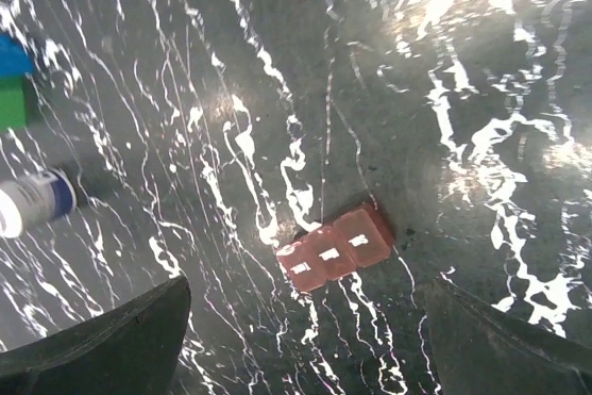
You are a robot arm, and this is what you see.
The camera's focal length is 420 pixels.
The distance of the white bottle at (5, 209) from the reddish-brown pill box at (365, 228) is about 32.0 cm.
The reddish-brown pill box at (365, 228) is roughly 3.3 cm across.
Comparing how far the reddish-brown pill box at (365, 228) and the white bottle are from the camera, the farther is the white bottle.
